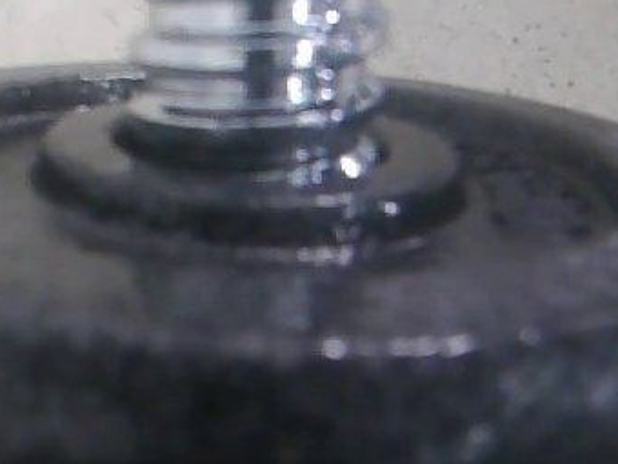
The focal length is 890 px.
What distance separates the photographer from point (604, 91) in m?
0.18

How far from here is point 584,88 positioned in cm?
18.2

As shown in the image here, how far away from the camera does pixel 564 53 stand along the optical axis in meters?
0.18

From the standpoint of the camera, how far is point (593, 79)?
0.18m
